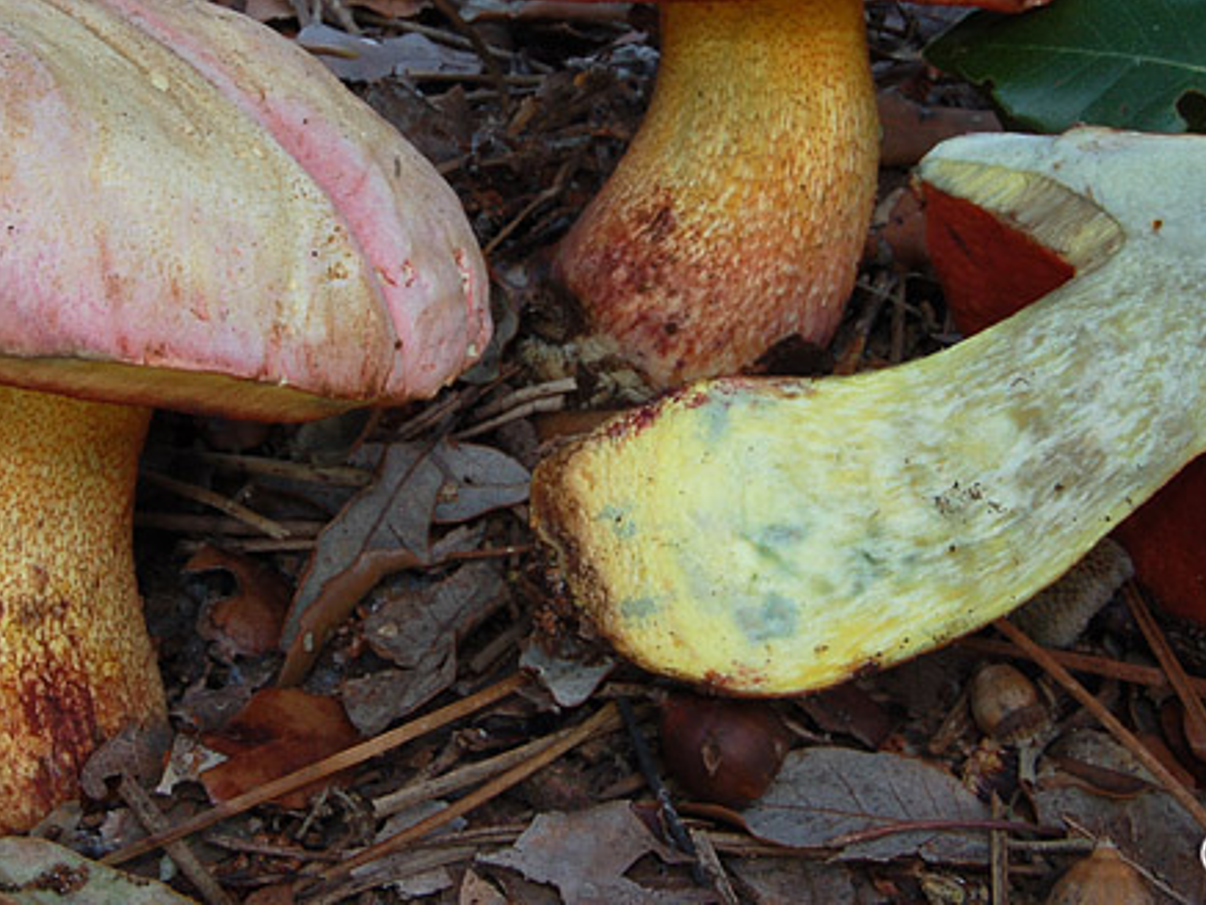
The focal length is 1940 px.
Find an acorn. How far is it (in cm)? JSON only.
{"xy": [721, 746], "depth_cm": 28.6}
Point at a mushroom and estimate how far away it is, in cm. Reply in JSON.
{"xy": [1055, 429], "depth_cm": 27.4}
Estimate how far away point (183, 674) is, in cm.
32.5
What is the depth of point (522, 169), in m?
0.393
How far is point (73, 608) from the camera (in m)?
0.302
